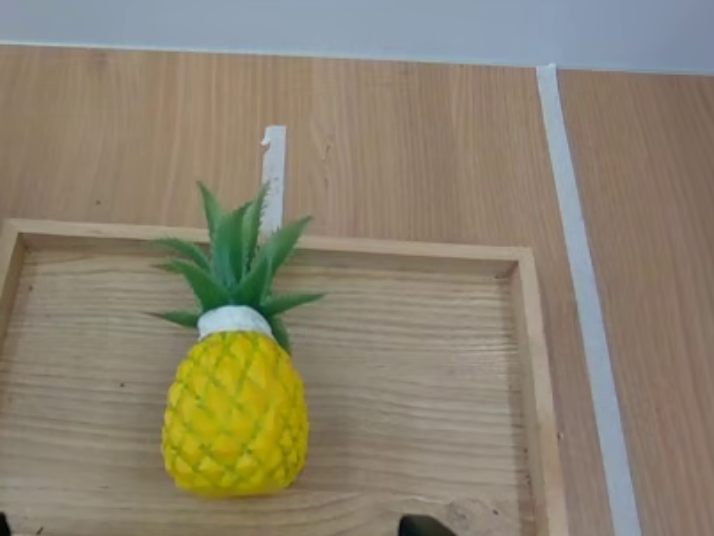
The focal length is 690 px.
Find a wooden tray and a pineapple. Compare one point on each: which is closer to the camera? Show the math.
Wooden tray: pixel (418, 355), depth ≈ 32.8 cm
Pineapple: pixel (237, 430), depth ≈ 25.1 cm
Depths: 25.1 < 32.8
Answer: pineapple
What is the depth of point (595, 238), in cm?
36.9
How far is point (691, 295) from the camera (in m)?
0.355
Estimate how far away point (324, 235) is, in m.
0.366
